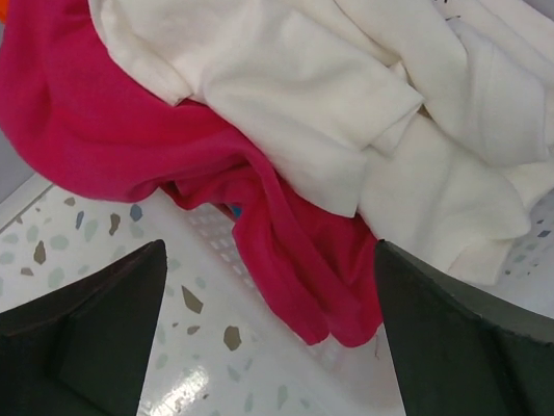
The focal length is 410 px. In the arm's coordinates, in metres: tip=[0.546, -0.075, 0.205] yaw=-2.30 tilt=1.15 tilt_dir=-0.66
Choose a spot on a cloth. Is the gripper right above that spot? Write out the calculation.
Cloth: pixel (81, 122)
Where the gripper would land: (292, 272)
Gap right in the picture ~ -0.116 m
Gap up in the picture ~ 0.084 m
Picture right, in the arm's axes = (cos(yaw), sin(yaw)) = (cos(-2.30), sin(-2.30)) = (-0.666, -0.746)
Picture up, in the arm's axes = (-sin(yaw), cos(yaw)) = (0.746, -0.666)
Move = gap right * picture right + gap up * picture up = -0.116 * (-0.666, -0.746) + 0.084 * (0.746, -0.666) = (0.140, 0.031) m
Target = tip + move = (0.546, -0.075) + (0.140, 0.031) = (0.686, -0.044) m
Distance to move = sqrt(0.140**2 + 0.031**2) = 0.143 m
Lined up (within 0.02 m)? 0.143 >= 0.02, so no
